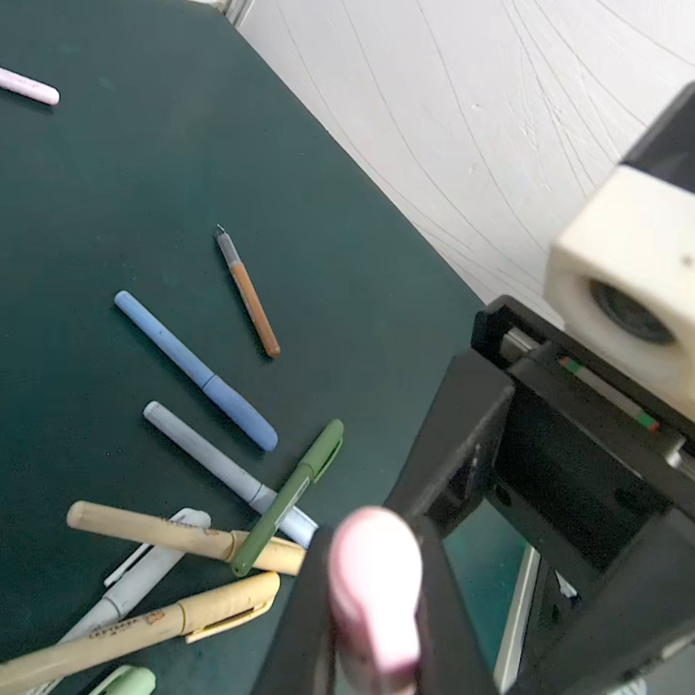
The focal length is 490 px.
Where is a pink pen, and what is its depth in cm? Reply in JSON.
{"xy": [375, 554], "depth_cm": 7.3}
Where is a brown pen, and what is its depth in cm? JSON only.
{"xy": [222, 239], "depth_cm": 41.7}
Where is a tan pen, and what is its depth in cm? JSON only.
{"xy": [213, 612], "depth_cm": 23.6}
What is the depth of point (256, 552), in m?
0.252
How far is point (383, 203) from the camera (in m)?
0.663
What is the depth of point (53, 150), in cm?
37.4
